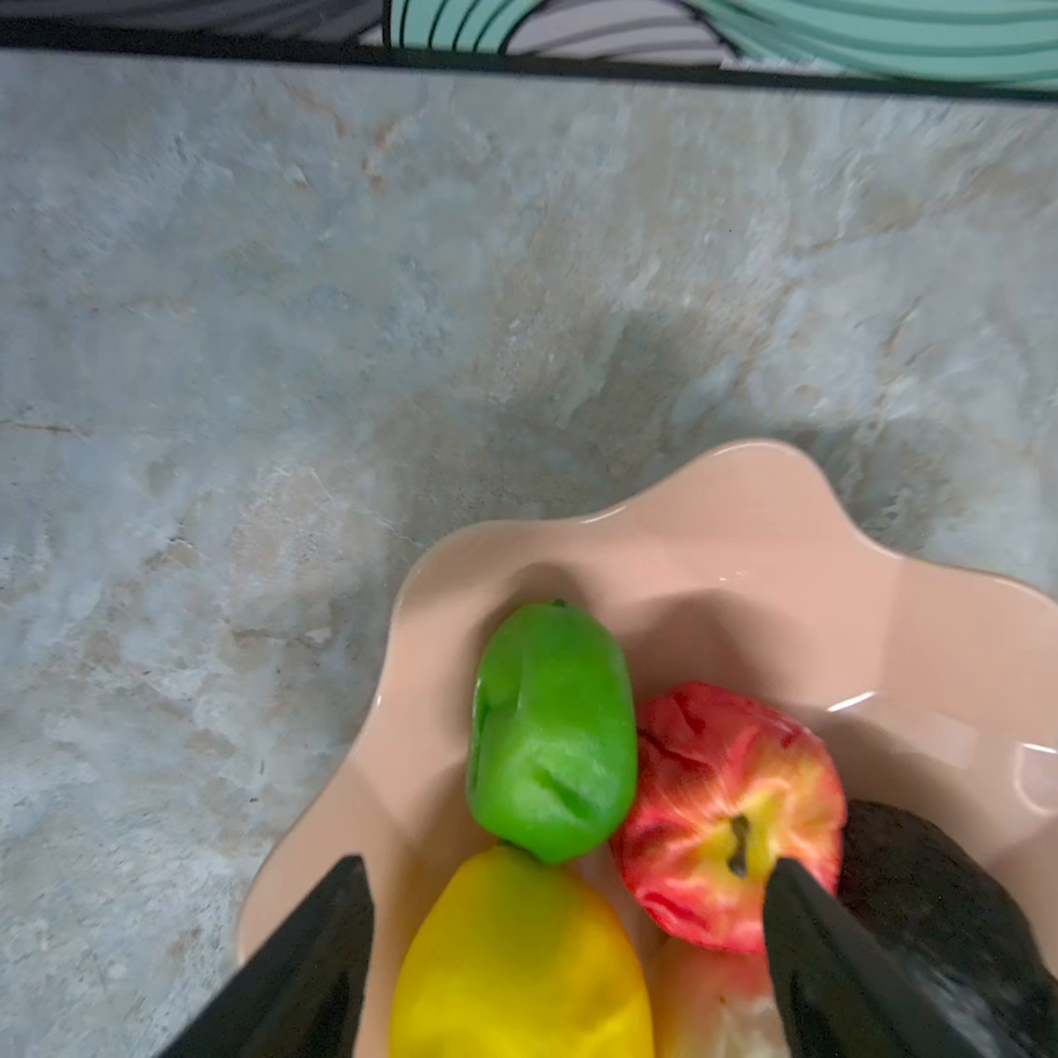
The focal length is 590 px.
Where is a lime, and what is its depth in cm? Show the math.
Position in the image: (553, 733)
Edge pixels: (471, 724), (637, 738)
Apparent size = √((637 − 471)² + (738 − 724)²) = 167 px
Actual size ≈ 4.4 cm
Depth = focal length × actual size ÷ apparent size = 590 × 4.4 ÷ 167 = 15.5 cm
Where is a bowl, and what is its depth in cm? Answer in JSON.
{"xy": [740, 512], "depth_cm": 18.0}
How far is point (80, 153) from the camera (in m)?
0.227
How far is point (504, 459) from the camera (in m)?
0.231
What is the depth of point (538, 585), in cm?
17.9
